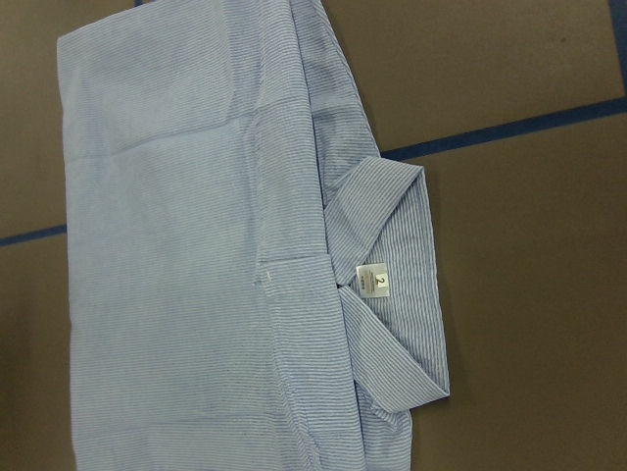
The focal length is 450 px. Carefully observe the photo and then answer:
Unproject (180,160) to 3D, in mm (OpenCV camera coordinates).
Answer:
(-126, -69, 427)

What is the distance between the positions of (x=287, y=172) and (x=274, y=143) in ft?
0.098

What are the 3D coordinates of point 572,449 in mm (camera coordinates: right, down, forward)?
(166, 139, 291)

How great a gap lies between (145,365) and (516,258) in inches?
13.46

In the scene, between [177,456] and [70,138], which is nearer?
[177,456]

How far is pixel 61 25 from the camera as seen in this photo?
1.654 feet

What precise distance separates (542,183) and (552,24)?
10.8cm

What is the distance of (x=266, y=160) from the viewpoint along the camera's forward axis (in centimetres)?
38.6

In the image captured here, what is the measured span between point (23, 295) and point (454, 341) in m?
0.473

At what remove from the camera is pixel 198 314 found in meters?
0.406

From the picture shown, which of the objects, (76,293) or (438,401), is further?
(76,293)

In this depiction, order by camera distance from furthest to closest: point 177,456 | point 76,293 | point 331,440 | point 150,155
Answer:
point 76,293, point 150,155, point 177,456, point 331,440

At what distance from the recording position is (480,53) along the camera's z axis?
320mm

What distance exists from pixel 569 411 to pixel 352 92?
271mm

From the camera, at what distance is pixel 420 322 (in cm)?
33.1

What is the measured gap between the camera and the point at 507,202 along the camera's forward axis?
12.24 inches

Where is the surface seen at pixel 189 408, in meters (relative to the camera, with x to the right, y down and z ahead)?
(-0.112, 0.157, 0.407)

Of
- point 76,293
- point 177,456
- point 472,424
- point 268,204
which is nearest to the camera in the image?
point 472,424

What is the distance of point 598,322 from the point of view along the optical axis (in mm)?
288

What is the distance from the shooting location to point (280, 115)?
378 millimetres

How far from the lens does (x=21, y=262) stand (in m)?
0.518

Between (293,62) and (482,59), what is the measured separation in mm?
148

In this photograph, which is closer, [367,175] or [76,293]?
[367,175]
